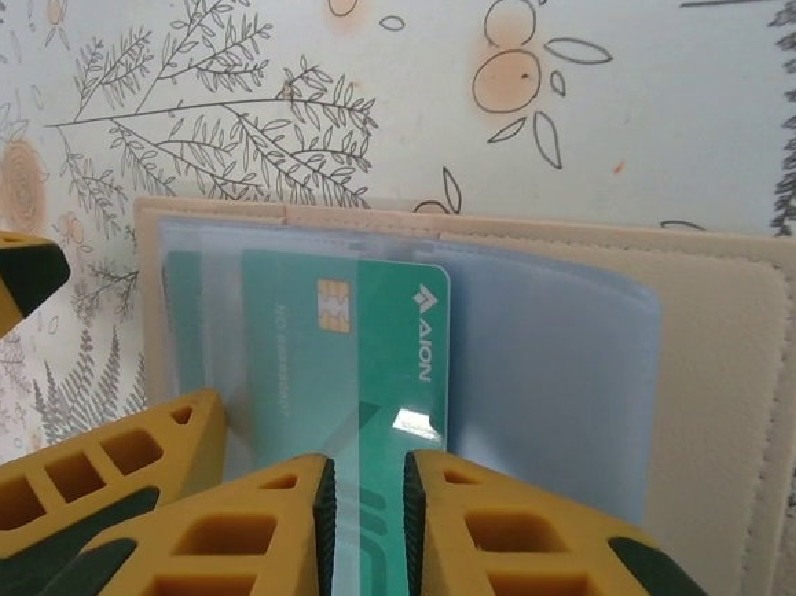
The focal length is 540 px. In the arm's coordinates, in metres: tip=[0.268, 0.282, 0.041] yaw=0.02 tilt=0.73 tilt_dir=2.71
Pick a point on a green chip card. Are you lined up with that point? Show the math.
Green chip card: at (340, 352)
Where the gripper would land if lowered vertically: (429, 441)
Gap right in the image ≈ -0.022 m
Gap up in the image ≈ 0.014 m
Image right, in the arm's axes = (cos(yaw), sin(yaw)) = (cos(0.02), sin(0.02)) = (1.000, 0.020)
Image up, in the arm's axes = (-sin(yaw), cos(yaw)) = (-0.020, 1.000)
Move = gap right × image right + gap up × image up = -0.022 × (1.000, 0.020) + 0.014 × (-0.020, 1.000) = (-0.022, 0.014) m
New position = tip + move = (0.268, 0.282) + (-0.022, 0.014) = (0.246, 0.296) m
Distance to move = √((-0.022)² + 0.014²) = 0.026 m
Lined up (within 0.02 m)? 0.026 ≥ 0.02, so no
